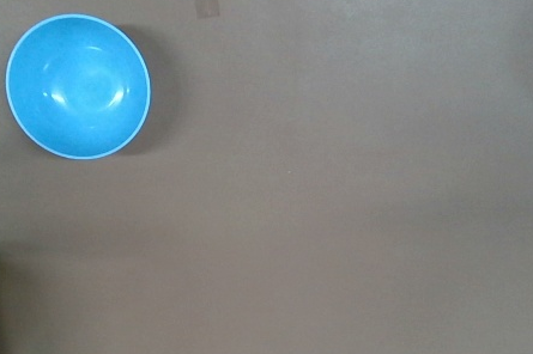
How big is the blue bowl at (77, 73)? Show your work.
Real span ≈ 13.4 cm
Edge pixels: (78, 14), (78, 158)
Span in the image = 158 - 14 = 144 px
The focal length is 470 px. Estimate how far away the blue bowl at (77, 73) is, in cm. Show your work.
Depth = focal length × real span / span in the image = 470 × 13.4 / 144 = 43.7 cm
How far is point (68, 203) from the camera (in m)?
0.521
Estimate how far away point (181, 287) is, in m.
0.556
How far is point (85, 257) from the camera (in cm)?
53.9
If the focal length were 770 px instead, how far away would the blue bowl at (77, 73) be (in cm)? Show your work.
Depth = focal length × real span / span in the image = 770 × 13.4 / 144 = 71.7 cm
